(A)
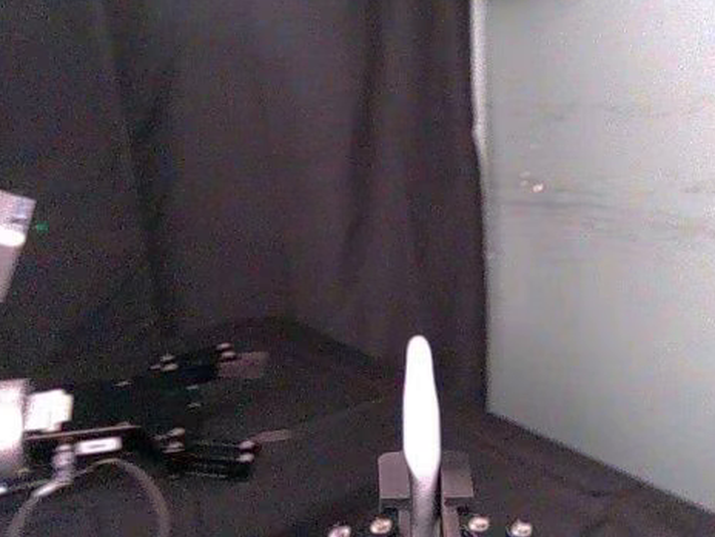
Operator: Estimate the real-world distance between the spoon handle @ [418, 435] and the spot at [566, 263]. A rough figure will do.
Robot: 76cm.
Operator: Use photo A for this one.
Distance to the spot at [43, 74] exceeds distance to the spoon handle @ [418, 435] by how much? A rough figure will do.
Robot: 56cm.
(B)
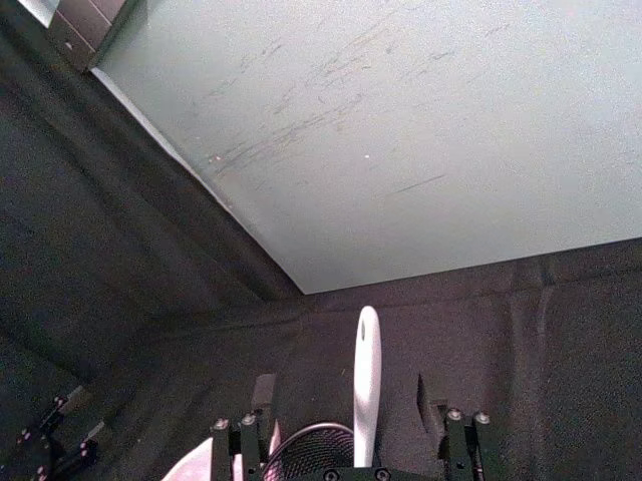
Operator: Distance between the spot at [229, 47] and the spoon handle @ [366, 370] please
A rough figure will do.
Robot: 67cm.
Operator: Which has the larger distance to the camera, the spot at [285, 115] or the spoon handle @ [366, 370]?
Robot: The spot at [285, 115].
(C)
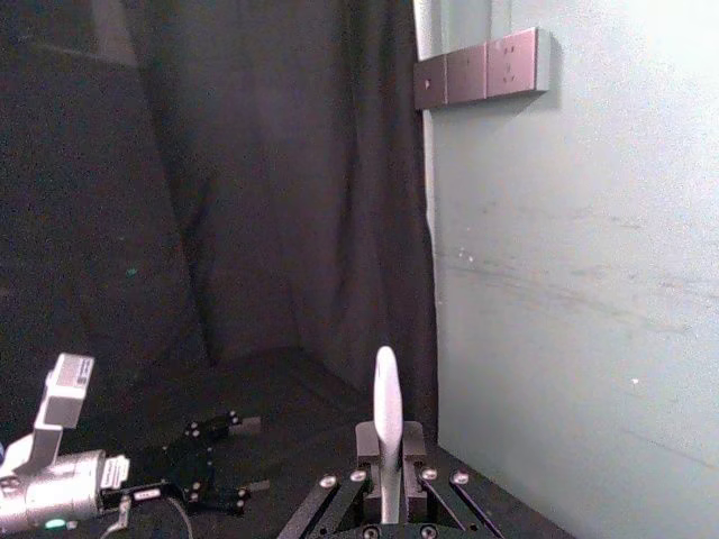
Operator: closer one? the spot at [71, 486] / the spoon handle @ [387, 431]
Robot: The spoon handle @ [387, 431].
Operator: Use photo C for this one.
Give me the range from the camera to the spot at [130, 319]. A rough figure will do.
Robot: 81cm.
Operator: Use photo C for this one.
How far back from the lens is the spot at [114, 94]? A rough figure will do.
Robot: 71cm.
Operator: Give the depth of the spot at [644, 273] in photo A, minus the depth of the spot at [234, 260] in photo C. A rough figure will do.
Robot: -12cm.
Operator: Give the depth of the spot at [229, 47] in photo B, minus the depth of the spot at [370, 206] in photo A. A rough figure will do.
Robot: -25cm.
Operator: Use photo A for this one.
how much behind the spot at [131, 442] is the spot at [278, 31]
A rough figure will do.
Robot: 44cm.
